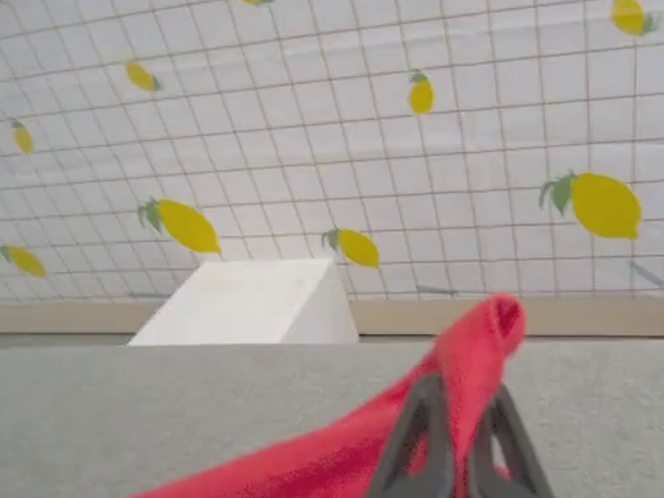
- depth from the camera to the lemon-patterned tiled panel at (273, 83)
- 33.5 in
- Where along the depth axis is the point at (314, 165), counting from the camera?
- 35.1 in
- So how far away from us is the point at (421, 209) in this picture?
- 34.1 in
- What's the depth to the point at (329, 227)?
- 36.9 in
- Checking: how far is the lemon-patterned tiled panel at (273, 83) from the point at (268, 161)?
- 4.2 in
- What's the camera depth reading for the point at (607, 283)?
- 32.4 in
